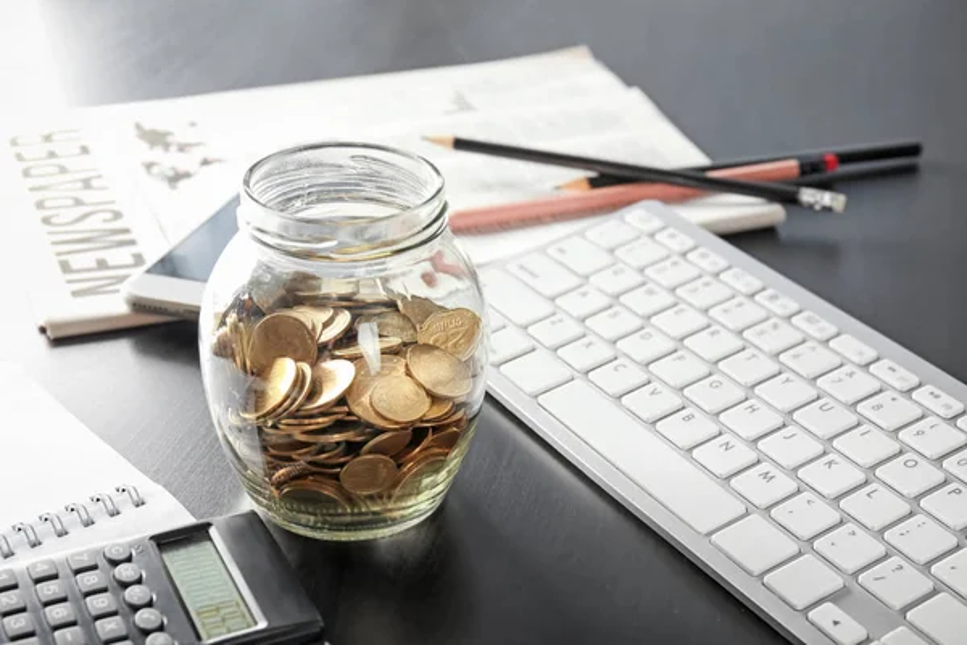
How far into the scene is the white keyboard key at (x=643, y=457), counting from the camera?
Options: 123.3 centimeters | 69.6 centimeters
69.6 centimeters
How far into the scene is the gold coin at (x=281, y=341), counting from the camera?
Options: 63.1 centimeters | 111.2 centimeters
63.1 centimeters
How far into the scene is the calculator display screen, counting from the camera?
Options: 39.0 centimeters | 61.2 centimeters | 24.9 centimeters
61.2 centimeters
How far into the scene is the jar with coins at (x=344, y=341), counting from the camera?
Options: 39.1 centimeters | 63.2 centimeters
63.2 centimeters
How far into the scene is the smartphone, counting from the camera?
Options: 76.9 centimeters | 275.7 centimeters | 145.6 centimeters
76.9 centimeters
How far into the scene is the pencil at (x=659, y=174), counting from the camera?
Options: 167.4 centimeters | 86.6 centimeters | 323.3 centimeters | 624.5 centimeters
86.6 centimeters
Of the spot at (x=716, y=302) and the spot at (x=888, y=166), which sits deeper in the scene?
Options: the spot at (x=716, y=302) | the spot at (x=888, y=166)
the spot at (x=888, y=166)
